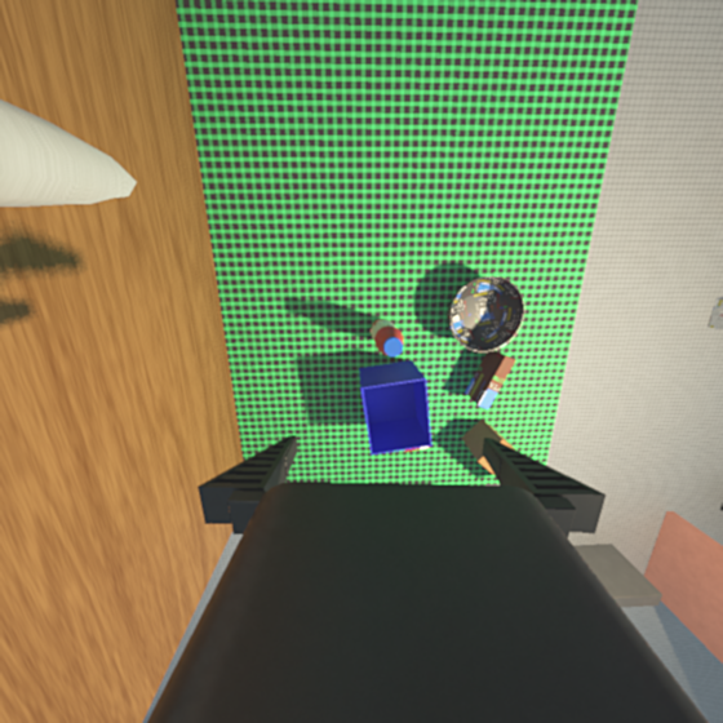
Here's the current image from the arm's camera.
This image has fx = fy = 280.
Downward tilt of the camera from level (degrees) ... 74
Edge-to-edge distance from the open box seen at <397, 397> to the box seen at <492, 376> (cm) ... 11.6
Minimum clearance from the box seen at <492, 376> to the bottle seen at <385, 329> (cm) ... 21.3
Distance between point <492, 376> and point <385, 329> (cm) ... 26.0
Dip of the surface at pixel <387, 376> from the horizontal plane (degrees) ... 90
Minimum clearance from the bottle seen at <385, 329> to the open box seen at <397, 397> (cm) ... 5.1
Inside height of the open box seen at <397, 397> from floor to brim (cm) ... 12.1
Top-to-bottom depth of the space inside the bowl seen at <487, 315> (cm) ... 6.4
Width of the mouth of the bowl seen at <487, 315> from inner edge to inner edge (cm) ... 14.3
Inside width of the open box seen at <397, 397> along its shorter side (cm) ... 11.6
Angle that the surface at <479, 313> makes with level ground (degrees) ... 0
